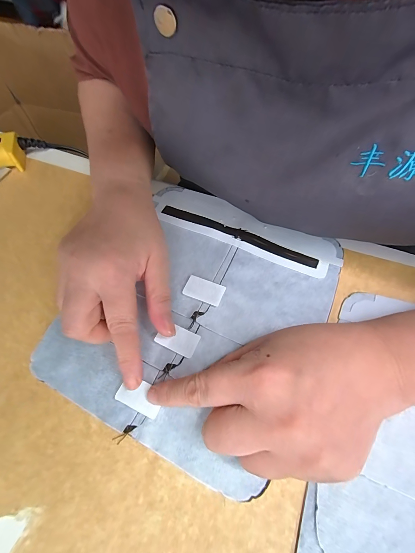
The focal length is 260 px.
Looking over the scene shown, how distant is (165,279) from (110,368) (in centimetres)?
8.0

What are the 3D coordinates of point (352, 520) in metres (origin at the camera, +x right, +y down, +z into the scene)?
(0.083, 0.139, 0.151)

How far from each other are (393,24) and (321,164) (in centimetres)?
7.1

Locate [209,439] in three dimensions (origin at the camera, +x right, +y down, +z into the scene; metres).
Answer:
(0.001, 0.091, 0.147)

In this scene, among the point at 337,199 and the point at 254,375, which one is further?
the point at 337,199

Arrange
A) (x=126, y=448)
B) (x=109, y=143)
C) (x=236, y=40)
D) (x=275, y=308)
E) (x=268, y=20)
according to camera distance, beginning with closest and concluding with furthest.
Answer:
(x=268, y=20)
(x=236, y=40)
(x=126, y=448)
(x=275, y=308)
(x=109, y=143)

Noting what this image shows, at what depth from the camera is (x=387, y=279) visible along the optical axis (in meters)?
0.226

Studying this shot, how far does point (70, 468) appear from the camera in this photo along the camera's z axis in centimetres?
17.6

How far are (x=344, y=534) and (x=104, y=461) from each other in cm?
15.0

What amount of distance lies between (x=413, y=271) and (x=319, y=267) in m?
0.080

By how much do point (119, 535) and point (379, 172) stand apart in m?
0.267

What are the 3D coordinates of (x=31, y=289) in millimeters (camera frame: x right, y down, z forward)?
(-159, 12, 240)

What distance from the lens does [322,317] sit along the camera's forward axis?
0.212m

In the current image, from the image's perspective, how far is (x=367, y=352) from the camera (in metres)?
0.151

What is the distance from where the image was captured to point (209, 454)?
0.172 meters

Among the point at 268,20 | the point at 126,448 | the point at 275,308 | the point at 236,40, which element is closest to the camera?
the point at 268,20

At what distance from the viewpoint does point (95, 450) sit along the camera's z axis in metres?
0.179

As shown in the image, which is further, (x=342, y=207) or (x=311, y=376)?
(x=342, y=207)

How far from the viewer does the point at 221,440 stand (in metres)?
0.141

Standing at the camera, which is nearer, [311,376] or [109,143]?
[311,376]

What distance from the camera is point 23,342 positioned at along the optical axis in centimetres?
21.7

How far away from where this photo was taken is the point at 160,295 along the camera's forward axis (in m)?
0.202

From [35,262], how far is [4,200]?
10.0 centimetres
